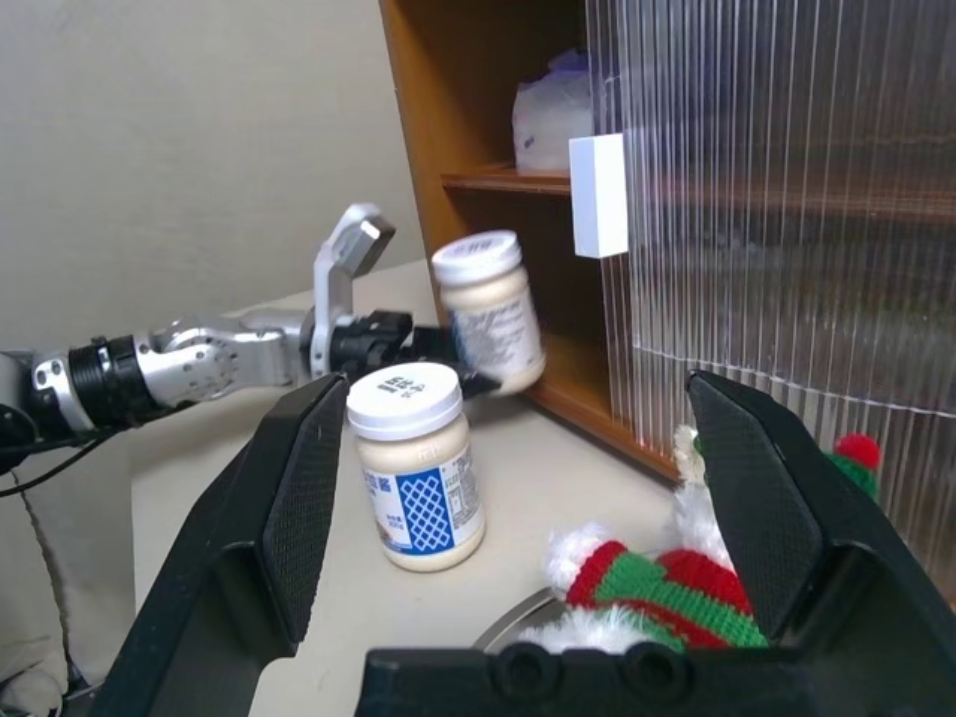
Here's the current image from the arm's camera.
[request] If a laser pointer's dot moved from the toy seen at column 678, row 598 to the white bottle seen at column 410, row 424 on a screen displaying this picture, would it travel right or left?
[reply] left
[request] Suppose the white bottle seen at column 410, row 424 and the toy seen at column 678, row 598 were aligned directly in front of the lens, one behind the other. Which would be hidden, the white bottle seen at column 410, row 424 or the toy seen at column 678, row 598?
[reply] the white bottle
[request] If the image were rotated 180 degrees, which side of the white bottle seen at column 410, row 424 would the toy seen at column 678, row 598 be on, left or right?
[reply] left
